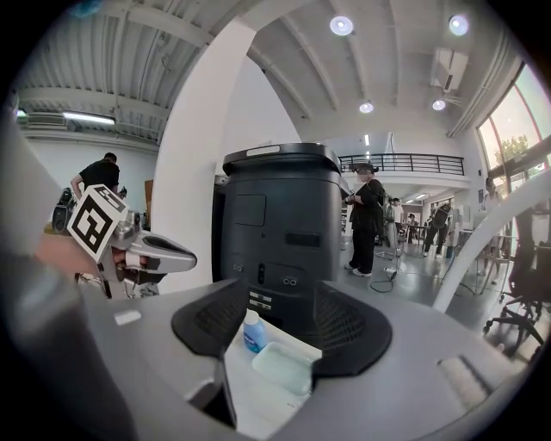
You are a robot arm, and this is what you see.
Estimate the camera's range to the bottle at (252,332). Reply in plain English. -> 203 mm from the camera.
When you look at this picture and think about how far things are from the camera, which would you say is nearer, point (166,260) or point (300,200)? Reply in plain English. -> Looks like point (166,260).
how far the bottle at (252,332) from point (182,110)
Reply in plain English. -> Straight line: 745 mm.
Please determine how far apart point (202,135) and point (164,279) are. Reply in plain English. -> ~602 mm
distance from camera to point (164,279)? Reply in plain English. -> Depth: 371 mm.
